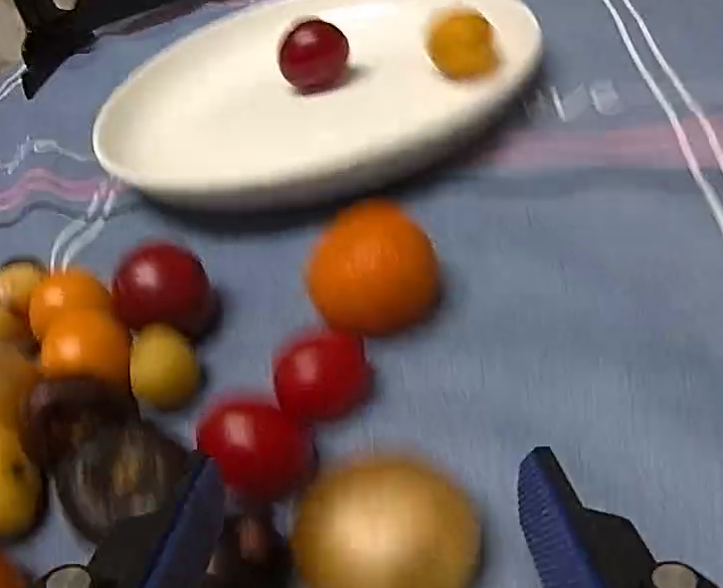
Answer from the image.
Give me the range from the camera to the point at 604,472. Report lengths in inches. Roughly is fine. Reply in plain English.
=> The point at 604,472 has a depth from the camera of 6 inches.
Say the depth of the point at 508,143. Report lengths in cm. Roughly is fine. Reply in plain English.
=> The point at 508,143 is at a depth of 27 centimetres.
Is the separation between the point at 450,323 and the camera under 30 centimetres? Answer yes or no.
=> Yes.
